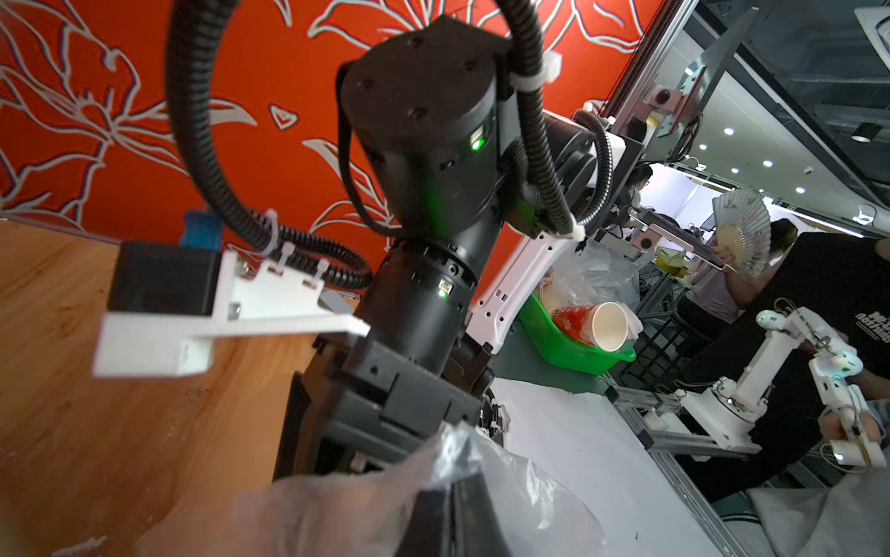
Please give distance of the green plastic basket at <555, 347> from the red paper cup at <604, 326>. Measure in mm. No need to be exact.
140
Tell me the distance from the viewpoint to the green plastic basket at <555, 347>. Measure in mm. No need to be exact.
726
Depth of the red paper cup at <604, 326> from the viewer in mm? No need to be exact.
618
